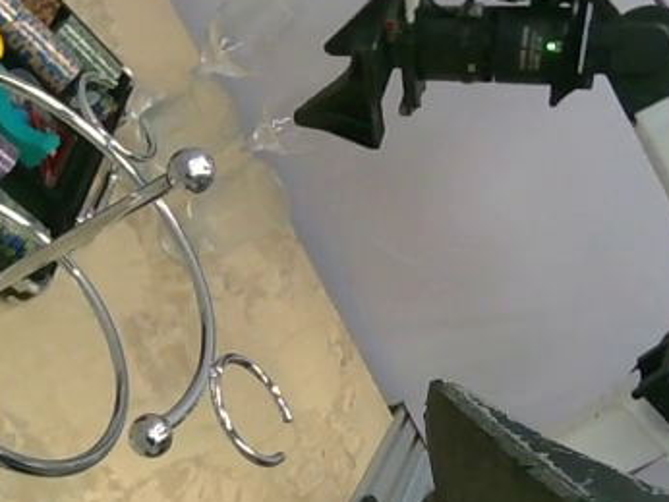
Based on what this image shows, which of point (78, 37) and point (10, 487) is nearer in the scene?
point (10, 487)

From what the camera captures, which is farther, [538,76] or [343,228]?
[343,228]

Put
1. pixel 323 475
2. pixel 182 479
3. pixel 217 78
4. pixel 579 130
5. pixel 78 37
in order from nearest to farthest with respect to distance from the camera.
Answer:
pixel 182 479, pixel 78 37, pixel 323 475, pixel 579 130, pixel 217 78

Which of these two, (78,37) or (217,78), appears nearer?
(78,37)

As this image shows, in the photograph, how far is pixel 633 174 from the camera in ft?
2.79

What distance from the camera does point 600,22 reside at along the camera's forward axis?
0.54 metres

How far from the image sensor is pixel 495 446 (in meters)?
0.11

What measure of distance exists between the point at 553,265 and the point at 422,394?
0.785ft

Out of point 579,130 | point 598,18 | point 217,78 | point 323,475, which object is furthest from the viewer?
point 217,78

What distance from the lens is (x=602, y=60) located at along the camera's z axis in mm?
534

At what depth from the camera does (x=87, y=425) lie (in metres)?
0.54

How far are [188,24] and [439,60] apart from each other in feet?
1.60

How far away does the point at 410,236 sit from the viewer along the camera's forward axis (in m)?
0.94

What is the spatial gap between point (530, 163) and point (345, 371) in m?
0.33

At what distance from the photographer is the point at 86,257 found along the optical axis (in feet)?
2.01

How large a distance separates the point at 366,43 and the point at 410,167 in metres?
0.38

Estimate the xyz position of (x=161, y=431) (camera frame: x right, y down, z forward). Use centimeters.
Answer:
(-5.3, 5.6, 22.6)

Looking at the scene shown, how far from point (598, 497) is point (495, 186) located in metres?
0.83

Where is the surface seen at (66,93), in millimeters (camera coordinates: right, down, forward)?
(-234, -138, 638)

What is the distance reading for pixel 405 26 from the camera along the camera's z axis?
567 millimetres

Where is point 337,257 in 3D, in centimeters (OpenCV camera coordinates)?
(0.1, 0.9, 98.0)

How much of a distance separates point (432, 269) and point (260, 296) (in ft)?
0.77

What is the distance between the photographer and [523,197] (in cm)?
89.2
